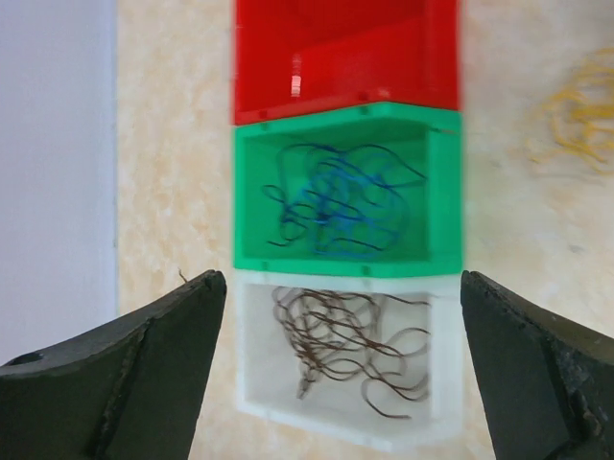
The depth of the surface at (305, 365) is 39 centimeters.
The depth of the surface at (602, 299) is 27 centimeters.
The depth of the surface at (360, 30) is 37 centimeters.
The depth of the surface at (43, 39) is 53 centimeters.
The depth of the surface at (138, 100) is 55 centimeters.
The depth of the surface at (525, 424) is 9 centimeters.
